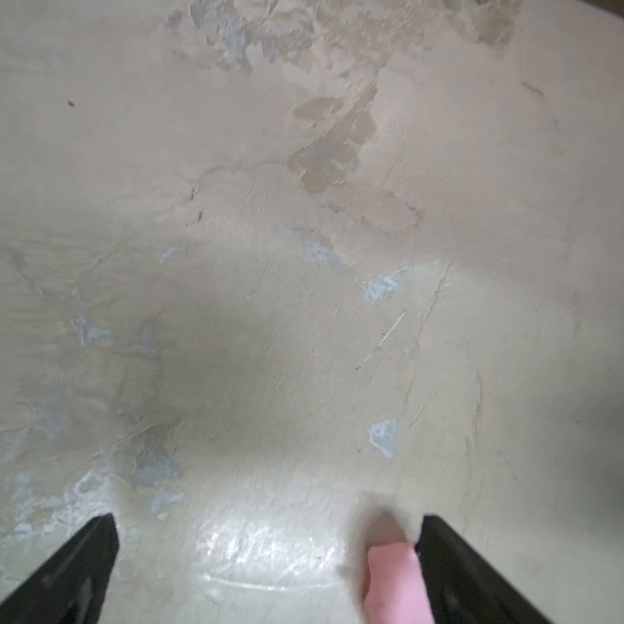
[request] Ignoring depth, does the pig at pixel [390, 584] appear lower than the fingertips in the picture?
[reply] Yes.
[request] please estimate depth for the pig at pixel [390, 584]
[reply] 0.142 m.
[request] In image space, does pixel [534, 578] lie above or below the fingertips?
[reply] Below.
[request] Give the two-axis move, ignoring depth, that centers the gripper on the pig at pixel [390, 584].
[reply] Right: 0.051 m / down: 0.073 m.
